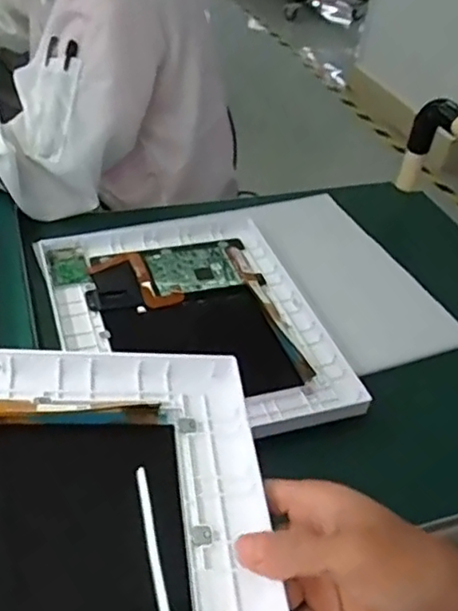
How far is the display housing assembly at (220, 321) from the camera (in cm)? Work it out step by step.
Endpoints: (34, 245), (368, 406)
Real span ≈ 38.0 cm
Span in pixels = √((368 − 34)² + (406 − 245)²) = 371 px
Focal length ≈ 610 px
Distance from the camera = focal length × real span / span in pixels = 610 × 38.0 / 371 = 62.5 cm
